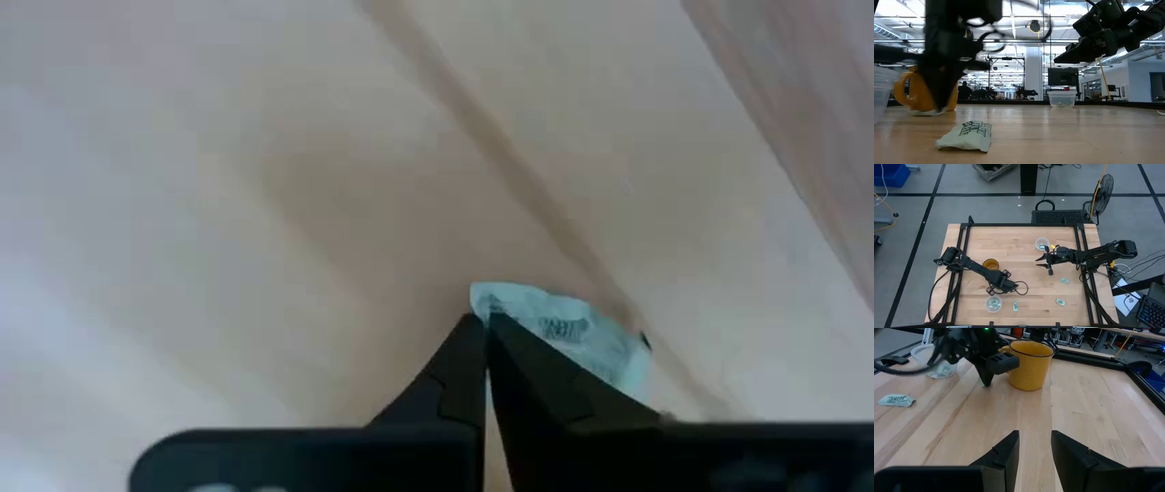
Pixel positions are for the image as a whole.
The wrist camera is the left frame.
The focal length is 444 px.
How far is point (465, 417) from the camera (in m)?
0.060
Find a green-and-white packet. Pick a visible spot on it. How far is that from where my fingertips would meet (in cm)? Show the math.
Where the fingertips would meet: at (481, 328), depth ≈ 11.0 cm
Green-and-white packet: at (568, 333), depth ≈ 11.9 cm
Ahead = object depth - fingertip depth = 11.9 - 11.0 = 0.9 cm
Right of the fingertips ≈ 2.4 cm
Down from the fingertips ≈ 0.3 cm
Distance = √(ahead² + right² + down²) = √(0.9² + 2.4² + 0.3²) = 2.6 cm
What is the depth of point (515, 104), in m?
0.099
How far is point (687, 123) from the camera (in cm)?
9.8
